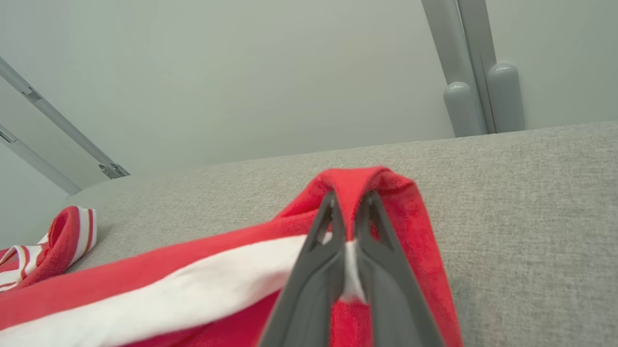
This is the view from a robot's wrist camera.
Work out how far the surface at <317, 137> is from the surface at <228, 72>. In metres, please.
They're about 0.184 metres apart.
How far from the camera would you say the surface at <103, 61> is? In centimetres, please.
Close to 69.3 centimetres.
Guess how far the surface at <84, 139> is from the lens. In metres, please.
Around 0.948 metres.
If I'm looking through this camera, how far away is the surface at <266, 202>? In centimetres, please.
It's roughly 23.9 centimetres from the lens.
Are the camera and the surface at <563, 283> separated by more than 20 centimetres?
No
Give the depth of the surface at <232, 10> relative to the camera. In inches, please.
About 19.6 inches.
